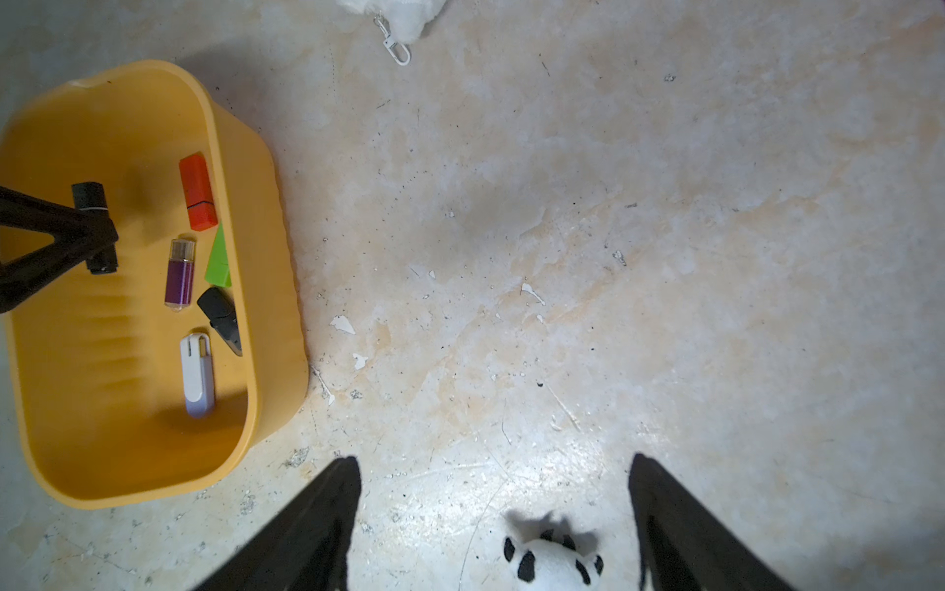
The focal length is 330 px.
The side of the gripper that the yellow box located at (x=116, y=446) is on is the left.
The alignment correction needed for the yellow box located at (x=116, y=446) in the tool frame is 255 mm left and 106 mm down.
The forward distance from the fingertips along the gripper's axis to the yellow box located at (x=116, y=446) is 97 mm.
